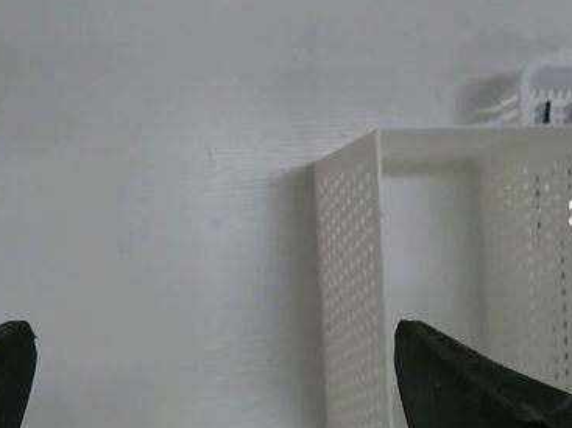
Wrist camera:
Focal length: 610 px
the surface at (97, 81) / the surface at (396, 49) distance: 19.8 centimeters
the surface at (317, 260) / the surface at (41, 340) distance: 17.9 centimeters
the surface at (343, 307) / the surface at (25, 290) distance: 18.8 centimeters
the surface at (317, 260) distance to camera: 39.8 centimeters
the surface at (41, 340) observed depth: 34.8 centimeters
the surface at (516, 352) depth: 39.7 centimeters
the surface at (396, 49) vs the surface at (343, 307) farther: the surface at (396, 49)
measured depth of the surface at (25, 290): 34.9 centimeters
